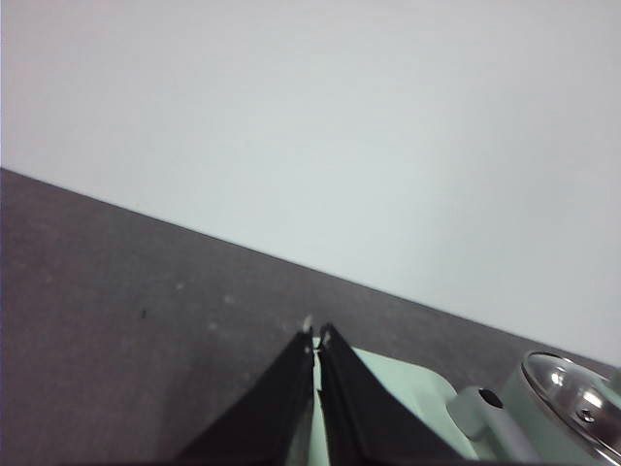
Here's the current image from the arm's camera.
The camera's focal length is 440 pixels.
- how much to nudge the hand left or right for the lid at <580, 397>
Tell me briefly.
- Taken left-right from the claw, the lid at <580, 397> is located 24.0 cm right.
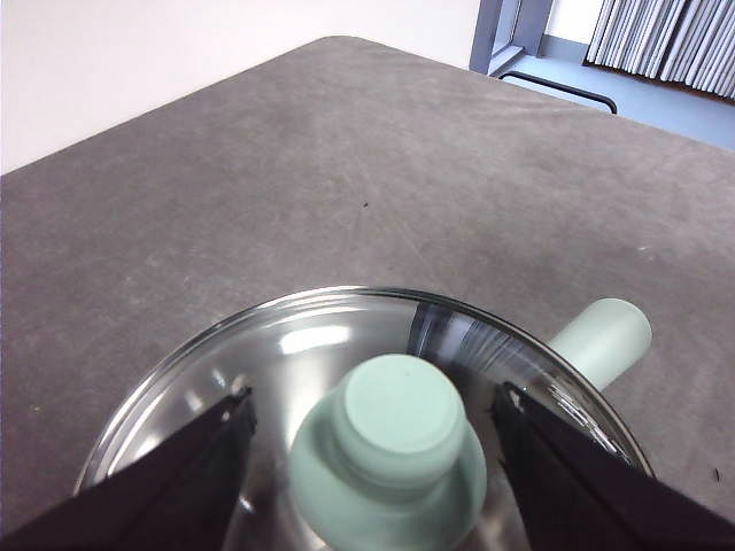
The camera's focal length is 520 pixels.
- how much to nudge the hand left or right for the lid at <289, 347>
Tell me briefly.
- Taken left-right from the claw, the lid at <289, 347> is located 3.2 cm left.
